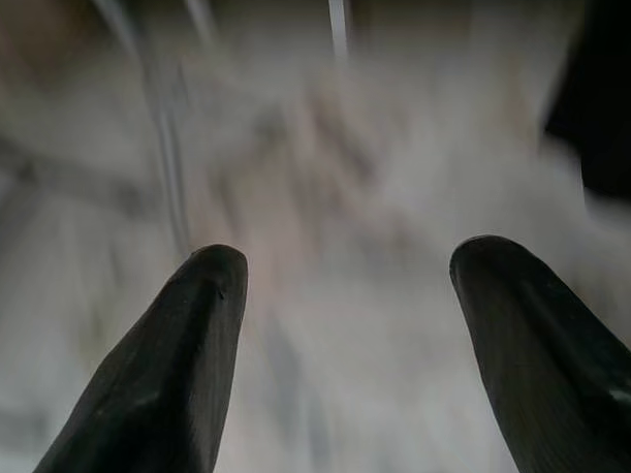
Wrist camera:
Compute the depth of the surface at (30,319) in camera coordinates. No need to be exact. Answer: Around 33 in.
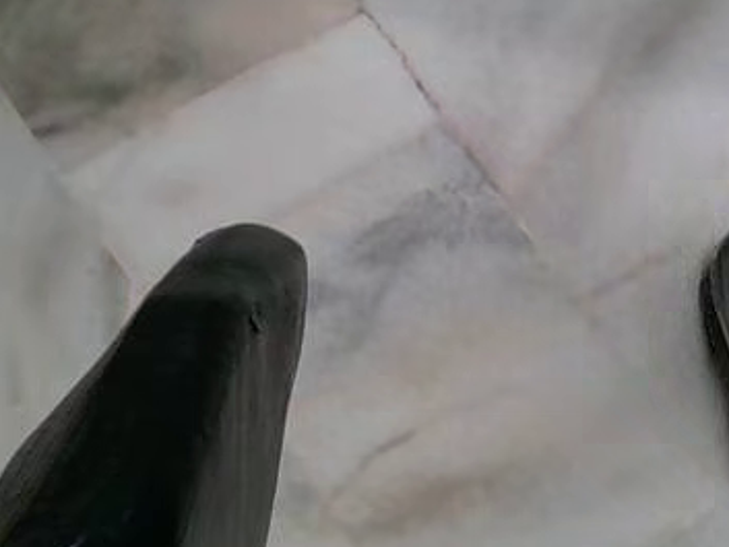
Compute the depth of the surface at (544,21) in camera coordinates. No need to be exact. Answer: Around 25 in.
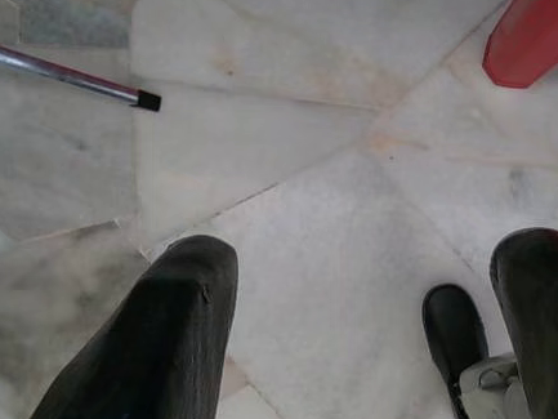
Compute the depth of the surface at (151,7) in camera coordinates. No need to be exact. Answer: Around 29 in.
